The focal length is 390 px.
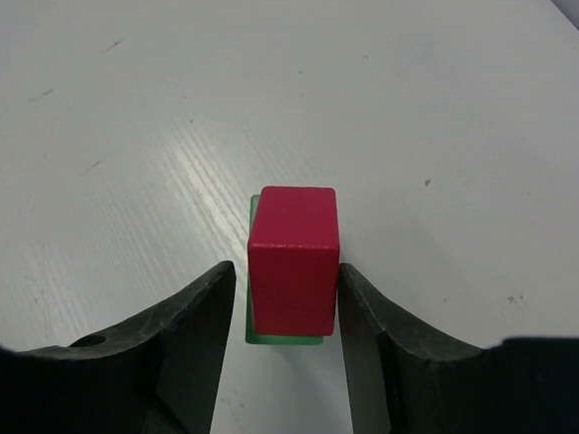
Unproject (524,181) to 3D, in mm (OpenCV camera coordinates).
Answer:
(143, -22, 234)

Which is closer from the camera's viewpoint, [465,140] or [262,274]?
[262,274]

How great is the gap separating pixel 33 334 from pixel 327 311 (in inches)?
7.29

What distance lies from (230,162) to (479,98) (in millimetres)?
164

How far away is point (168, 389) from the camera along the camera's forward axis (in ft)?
0.258

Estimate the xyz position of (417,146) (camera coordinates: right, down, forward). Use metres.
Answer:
(0.080, -0.044, 0.242)

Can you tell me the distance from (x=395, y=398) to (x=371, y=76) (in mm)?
231

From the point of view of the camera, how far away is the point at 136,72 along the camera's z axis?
26.2 cm

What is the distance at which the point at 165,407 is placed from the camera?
77 mm

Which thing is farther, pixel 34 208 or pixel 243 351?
pixel 34 208

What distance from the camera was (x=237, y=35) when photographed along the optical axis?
0.871 ft

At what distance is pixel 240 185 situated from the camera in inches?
9.51

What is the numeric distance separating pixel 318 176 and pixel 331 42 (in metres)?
0.094

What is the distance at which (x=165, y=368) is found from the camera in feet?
0.253

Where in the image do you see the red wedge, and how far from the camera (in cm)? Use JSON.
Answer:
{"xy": [292, 248], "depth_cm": 13.0}

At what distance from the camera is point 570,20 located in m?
0.262

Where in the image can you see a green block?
(286, 340)

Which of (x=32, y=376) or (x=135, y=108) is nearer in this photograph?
(x=32, y=376)

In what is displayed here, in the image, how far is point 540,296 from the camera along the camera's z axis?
21.8 cm
